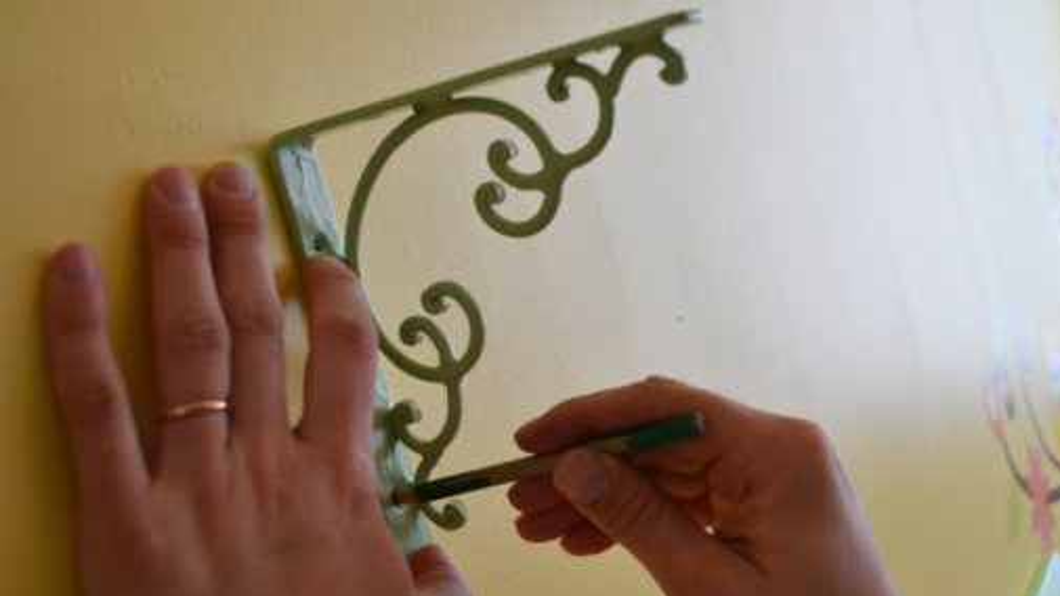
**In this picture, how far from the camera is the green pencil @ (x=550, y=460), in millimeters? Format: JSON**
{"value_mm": 522}

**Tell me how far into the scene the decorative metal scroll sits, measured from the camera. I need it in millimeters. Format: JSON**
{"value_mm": 501}

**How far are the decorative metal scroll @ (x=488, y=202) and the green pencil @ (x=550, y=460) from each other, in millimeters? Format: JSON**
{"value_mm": 79}

